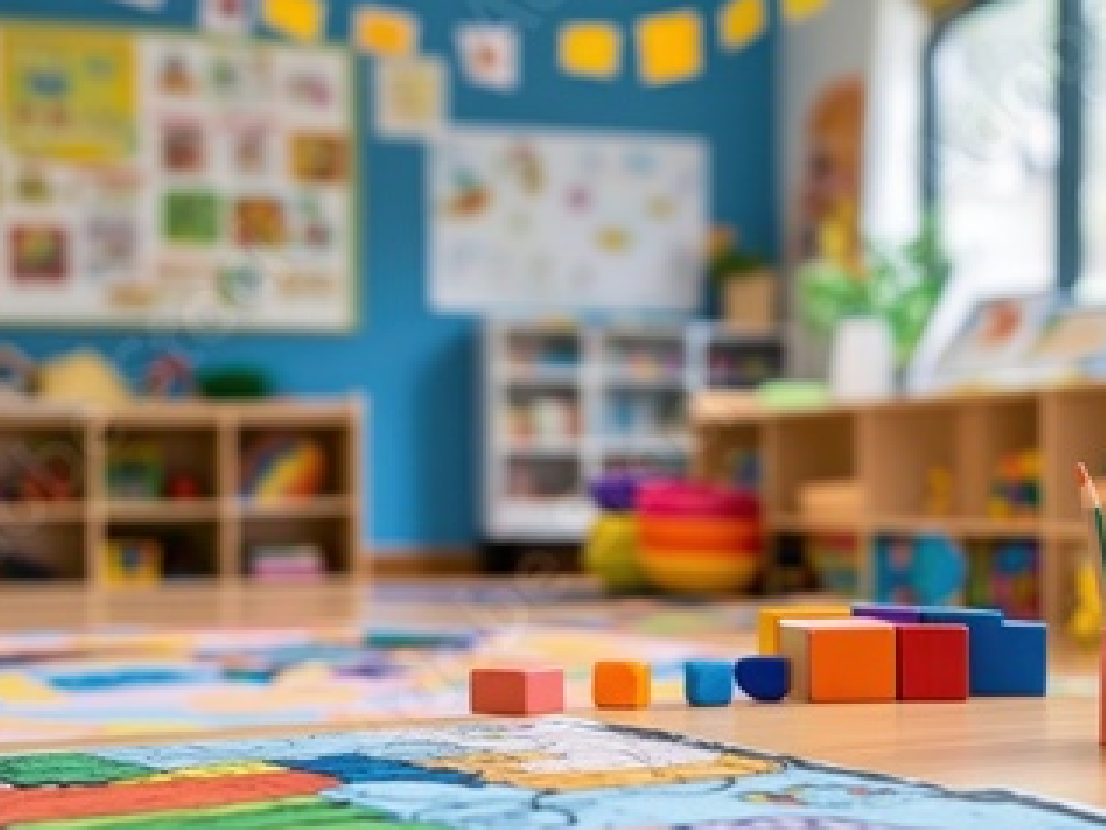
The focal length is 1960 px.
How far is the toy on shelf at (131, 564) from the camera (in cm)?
622.3
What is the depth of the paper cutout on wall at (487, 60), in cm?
540.2
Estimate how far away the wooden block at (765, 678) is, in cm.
128.4
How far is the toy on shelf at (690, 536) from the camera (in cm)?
491.4
